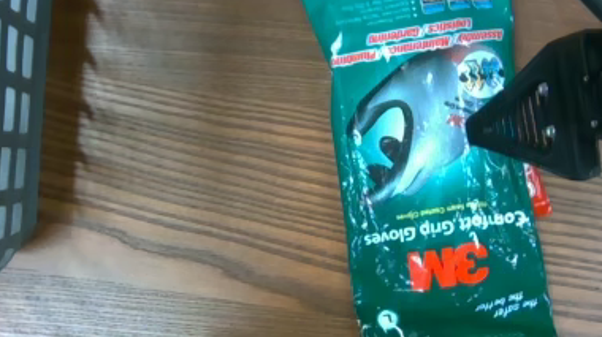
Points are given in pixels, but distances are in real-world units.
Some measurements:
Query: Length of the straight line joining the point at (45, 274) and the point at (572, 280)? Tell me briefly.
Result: Roughly 39.9 cm.
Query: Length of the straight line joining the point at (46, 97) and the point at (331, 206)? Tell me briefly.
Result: Roughly 22.8 cm.
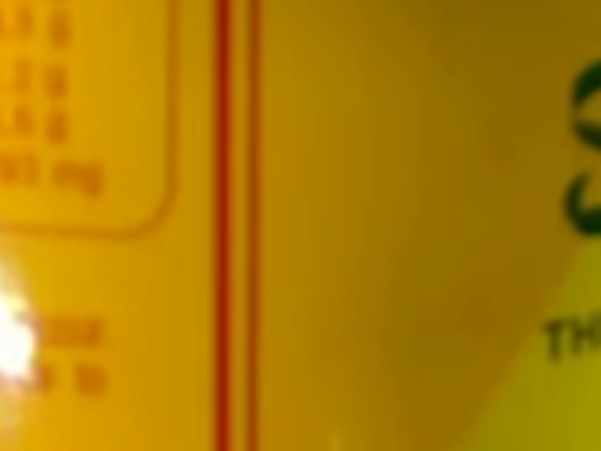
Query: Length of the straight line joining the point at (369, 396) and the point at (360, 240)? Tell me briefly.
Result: Roughly 0.9 cm.
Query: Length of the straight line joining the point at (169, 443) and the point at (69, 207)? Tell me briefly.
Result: Roughly 1.4 cm.
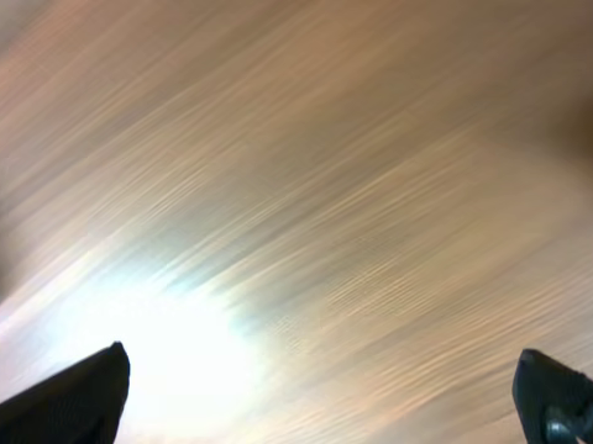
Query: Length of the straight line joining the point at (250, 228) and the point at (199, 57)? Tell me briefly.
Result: Roughly 12.5 cm.
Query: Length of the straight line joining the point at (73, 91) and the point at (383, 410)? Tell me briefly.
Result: Roughly 32.1 cm.
